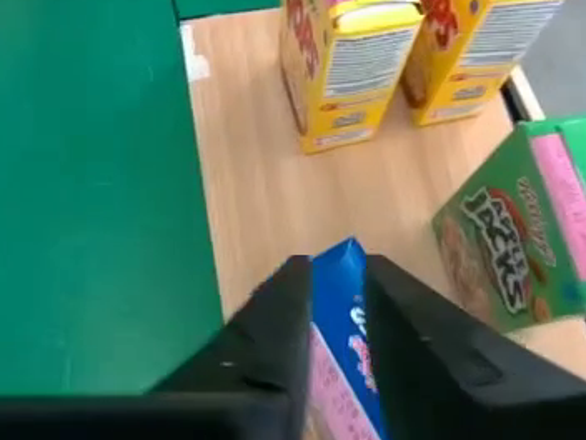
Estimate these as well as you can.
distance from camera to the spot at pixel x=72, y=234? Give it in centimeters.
35.5 centimeters.
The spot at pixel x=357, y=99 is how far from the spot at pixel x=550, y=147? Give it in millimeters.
101 millimeters.
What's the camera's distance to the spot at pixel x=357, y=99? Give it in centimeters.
27.1 centimeters.
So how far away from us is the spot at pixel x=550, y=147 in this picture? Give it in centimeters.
19.8 centimeters.
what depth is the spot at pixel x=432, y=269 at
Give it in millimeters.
309 millimeters.
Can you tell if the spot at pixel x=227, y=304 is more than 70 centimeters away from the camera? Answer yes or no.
No.
